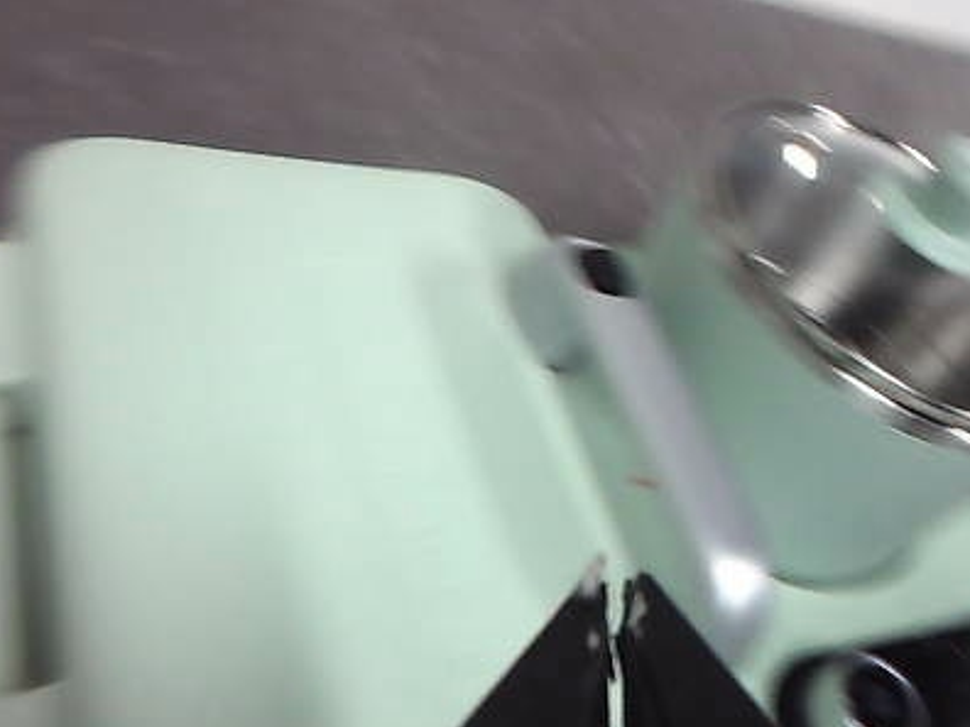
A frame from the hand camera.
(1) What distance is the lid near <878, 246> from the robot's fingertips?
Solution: 26.7 cm
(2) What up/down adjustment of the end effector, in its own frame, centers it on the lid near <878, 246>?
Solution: down: 2.7 cm
